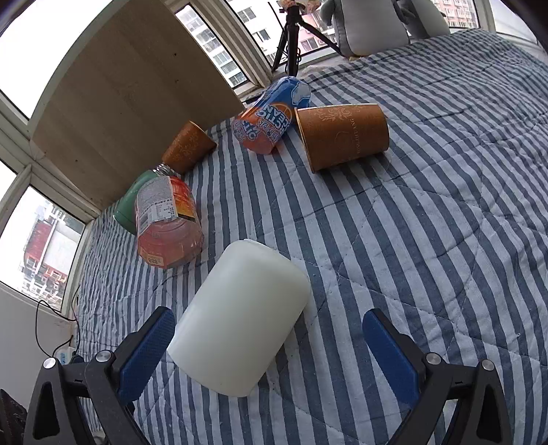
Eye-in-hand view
**Question:** quick q: the point at (340,181) farther from cam than the point at (322,266)?
**Answer:** Yep.

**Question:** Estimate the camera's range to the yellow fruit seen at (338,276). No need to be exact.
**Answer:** I can't answer that: there isn't a yellow fruit in the photo.

**Question:** Range to the point at (389,71)? No need to be exact.
**Answer:** Around 0.30 meters.

**Question:** Where in the image do you see the striped quilt, and how far from the camera (in metres)?
**Answer:** (431,246), 0.15 meters

